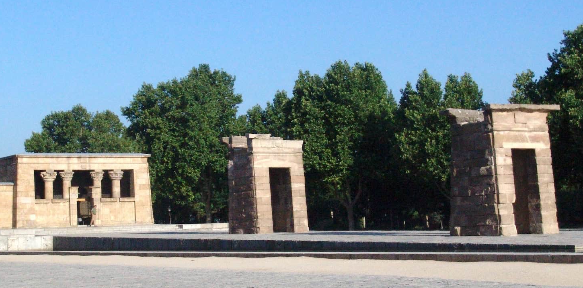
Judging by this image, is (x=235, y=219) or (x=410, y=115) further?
(x=410, y=115)

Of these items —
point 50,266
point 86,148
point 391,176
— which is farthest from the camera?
point 86,148

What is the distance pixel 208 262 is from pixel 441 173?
28.8 meters

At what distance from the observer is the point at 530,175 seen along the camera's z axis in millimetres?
20789

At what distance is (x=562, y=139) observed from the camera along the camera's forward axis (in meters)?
39.8

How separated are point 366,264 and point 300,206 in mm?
14451

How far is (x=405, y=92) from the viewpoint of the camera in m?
48.8

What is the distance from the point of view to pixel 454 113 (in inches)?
801

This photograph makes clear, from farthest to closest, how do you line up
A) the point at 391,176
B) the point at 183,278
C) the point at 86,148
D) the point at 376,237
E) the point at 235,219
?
the point at 86,148 → the point at 391,176 → the point at 235,219 → the point at 376,237 → the point at 183,278

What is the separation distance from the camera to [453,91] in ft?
152

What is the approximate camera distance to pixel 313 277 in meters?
11.7

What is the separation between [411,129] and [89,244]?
2367 centimetres

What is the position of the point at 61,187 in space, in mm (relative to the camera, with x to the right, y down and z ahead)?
(-15510, 2921, 51433)

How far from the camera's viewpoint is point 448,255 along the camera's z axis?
13360mm

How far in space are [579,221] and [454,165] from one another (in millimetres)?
24820

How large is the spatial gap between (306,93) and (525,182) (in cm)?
3117

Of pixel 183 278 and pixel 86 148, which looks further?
pixel 86 148

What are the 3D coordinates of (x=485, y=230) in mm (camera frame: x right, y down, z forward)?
(4921, 2193, 19760)

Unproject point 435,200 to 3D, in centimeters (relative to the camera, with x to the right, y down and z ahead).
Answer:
(899, 354, 4861)

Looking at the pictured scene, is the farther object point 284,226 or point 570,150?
point 570,150

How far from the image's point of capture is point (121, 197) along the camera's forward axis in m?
50.1

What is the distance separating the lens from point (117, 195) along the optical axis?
47465mm

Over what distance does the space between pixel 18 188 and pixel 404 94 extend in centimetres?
2400
